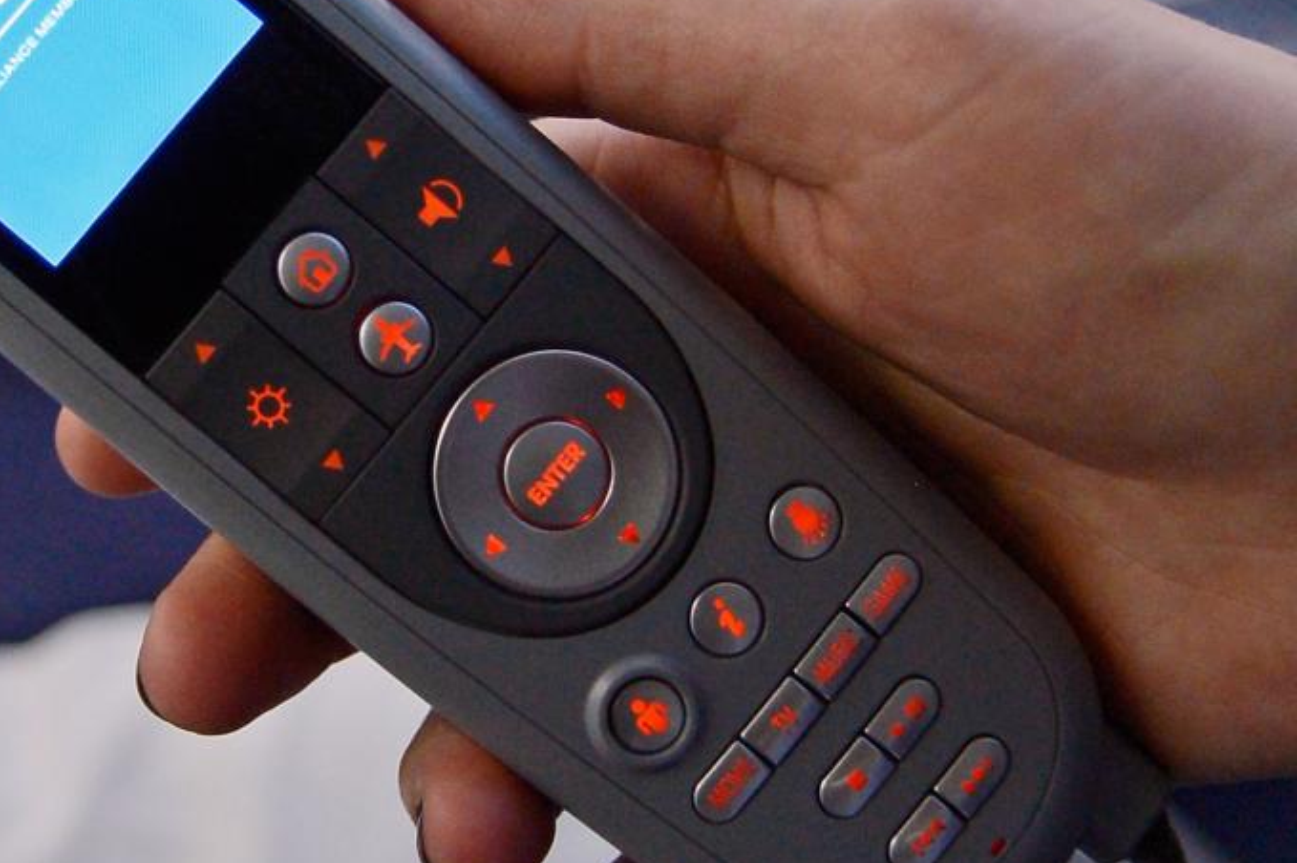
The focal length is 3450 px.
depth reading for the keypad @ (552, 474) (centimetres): 34.6
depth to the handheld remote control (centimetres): 34.7
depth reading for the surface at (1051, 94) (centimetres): 33.4
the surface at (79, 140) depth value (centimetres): 34.2
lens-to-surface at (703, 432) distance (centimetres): 34.8
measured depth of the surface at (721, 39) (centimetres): 34.0
